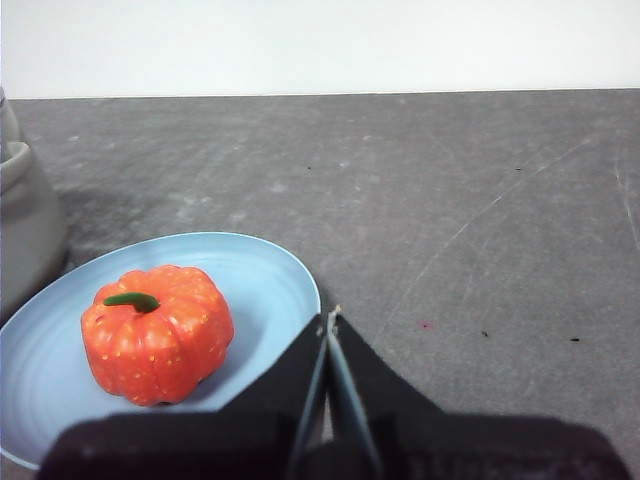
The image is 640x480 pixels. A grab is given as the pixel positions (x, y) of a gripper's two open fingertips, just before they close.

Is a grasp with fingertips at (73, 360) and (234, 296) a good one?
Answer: Yes

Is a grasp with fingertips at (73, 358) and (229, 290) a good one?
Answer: Yes

